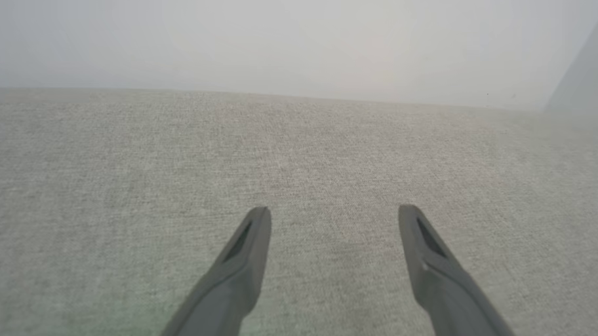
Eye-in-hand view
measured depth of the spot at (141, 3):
34.2 centimeters
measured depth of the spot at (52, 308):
12.8 centimeters
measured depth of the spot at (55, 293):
13.2 centimeters
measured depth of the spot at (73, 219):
16.1 centimeters
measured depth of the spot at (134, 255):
14.5 centimeters
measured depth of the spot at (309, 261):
14.3 centimeters
